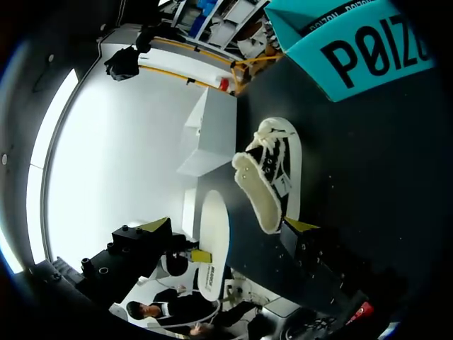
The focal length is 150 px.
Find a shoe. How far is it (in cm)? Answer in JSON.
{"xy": [274, 176], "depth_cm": 25.1}
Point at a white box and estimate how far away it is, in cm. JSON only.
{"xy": [205, 131], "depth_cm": 49.1}
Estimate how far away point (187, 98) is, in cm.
182.5
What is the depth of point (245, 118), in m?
0.518
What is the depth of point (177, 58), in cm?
162.2
